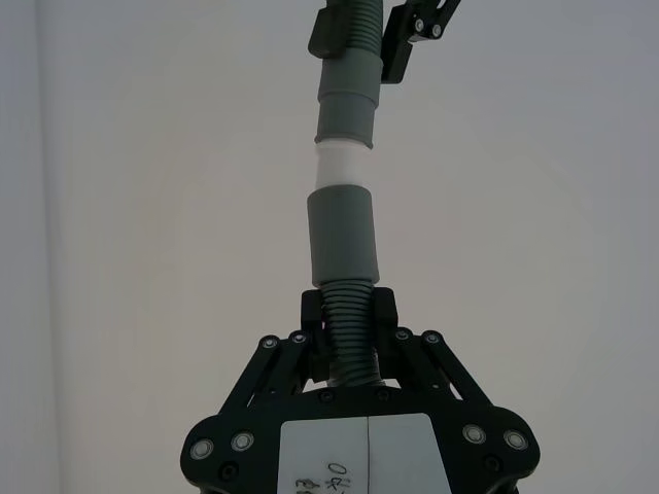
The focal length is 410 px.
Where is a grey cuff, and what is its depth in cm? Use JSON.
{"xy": [342, 233], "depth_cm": 16.5}
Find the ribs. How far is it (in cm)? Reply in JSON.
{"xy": [348, 339], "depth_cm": 15.8}
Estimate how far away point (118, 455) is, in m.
0.467
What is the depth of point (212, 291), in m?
0.483
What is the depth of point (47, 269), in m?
0.371
